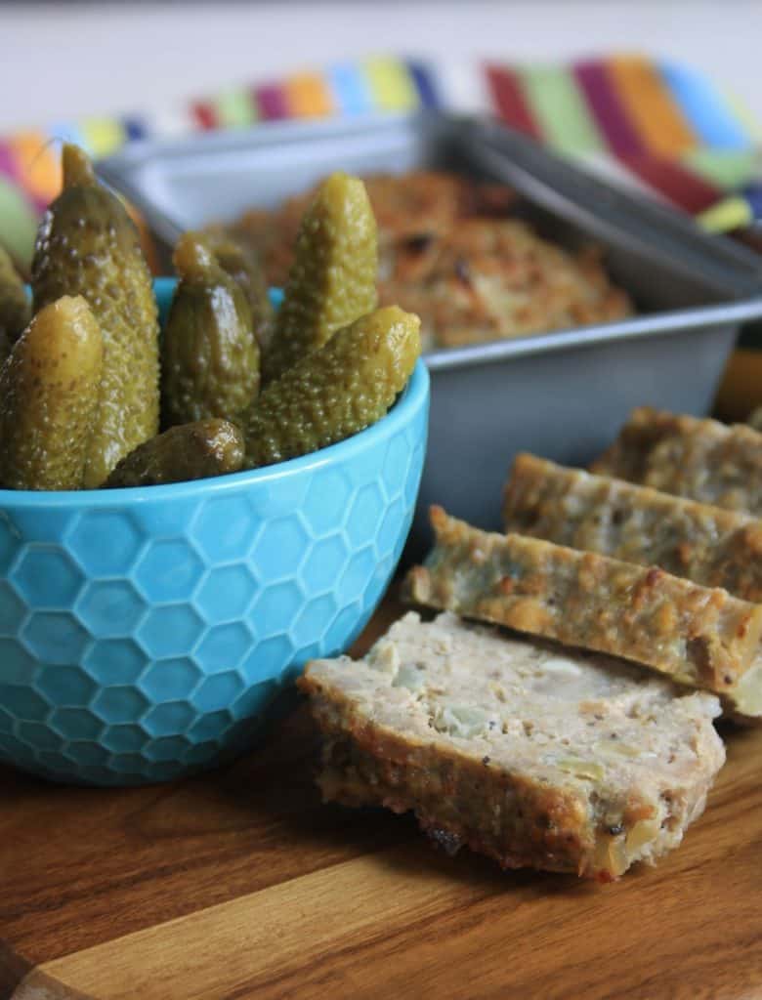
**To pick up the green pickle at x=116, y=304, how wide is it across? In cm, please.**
2.5 centimetres.

